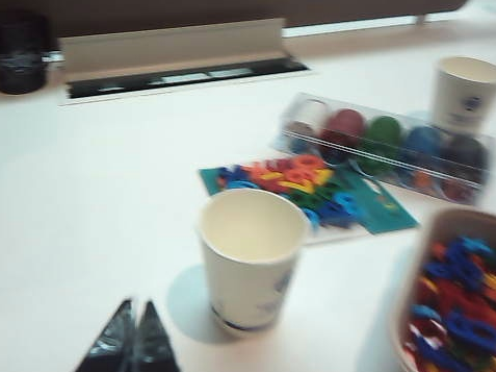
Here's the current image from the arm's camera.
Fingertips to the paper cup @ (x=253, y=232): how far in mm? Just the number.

273

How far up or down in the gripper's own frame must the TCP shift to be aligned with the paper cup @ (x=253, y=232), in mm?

down: 162

